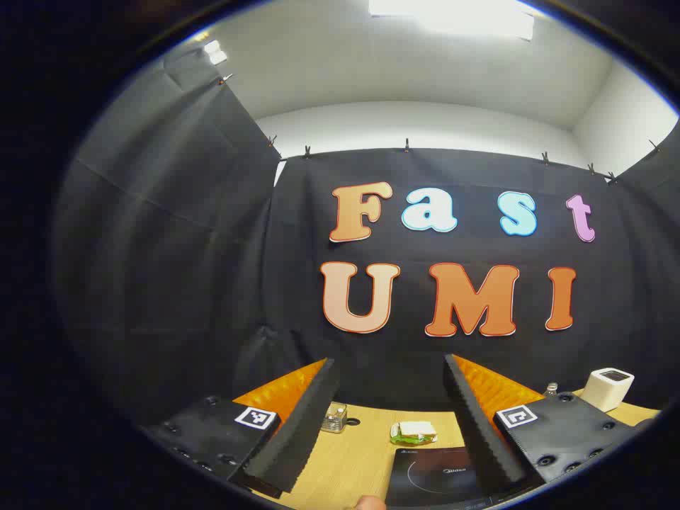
The distance from the camera to the spot at (510, 202) is 27.3 inches.
distance from the spot at (212, 352) to the spot at (486, 325) is roughly 37.7 inches
Between the spot at (212, 352) and the spot at (460, 248), the one that comes first in depth is the spot at (212, 352).
In camera coordinates, the spot at (263, 224) has a depth of 40.8 inches.
From the viewpoint of this photo, the spot at (251, 358) is 29.6 inches away.
From the viewpoint of this photo, the spot at (486, 325) is 25.6 inches away.
